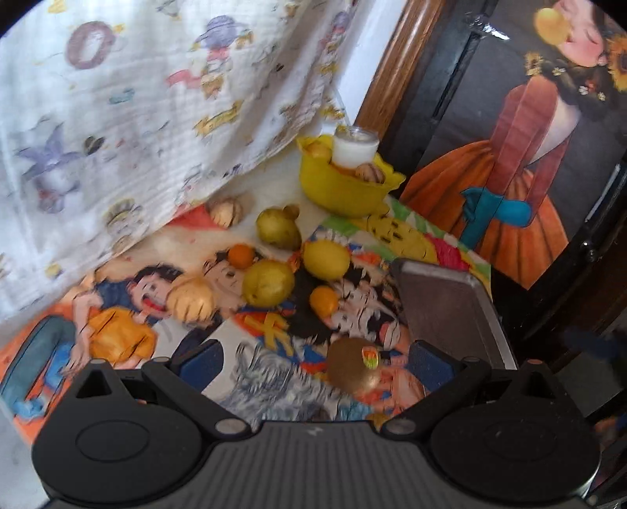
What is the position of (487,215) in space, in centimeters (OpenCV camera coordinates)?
(54.8, -17.8, 80.0)

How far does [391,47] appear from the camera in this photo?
475mm

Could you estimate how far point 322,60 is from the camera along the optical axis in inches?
15.36

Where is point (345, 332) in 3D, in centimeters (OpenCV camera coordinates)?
(3.6, 7.5, 35.1)

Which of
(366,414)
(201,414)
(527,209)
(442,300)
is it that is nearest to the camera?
(201,414)

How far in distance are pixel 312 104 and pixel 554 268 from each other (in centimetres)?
95.5

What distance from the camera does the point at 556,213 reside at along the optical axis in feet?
2.252

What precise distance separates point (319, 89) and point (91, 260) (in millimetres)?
448

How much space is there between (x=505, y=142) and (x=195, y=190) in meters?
0.827

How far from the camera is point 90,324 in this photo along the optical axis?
0.735 ft

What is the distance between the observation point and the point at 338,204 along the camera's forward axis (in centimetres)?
51.5

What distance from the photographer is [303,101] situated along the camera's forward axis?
43.2 centimetres

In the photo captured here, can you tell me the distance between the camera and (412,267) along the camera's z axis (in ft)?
1.590

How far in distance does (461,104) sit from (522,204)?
0.364 metres

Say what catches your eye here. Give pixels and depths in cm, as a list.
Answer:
- yellow bowl (337, 196): 50.0 cm
- cartoon-print mat (118, 337): 23.2 cm
- sticker (370, 358): 27.2 cm
- lemon (326, 259): 37.8 cm
- grey tray (447, 309): 44.1 cm

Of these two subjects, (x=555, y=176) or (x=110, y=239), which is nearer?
(x=110, y=239)

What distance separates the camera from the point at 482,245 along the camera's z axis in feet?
2.809

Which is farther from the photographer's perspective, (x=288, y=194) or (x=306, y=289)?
(x=288, y=194)
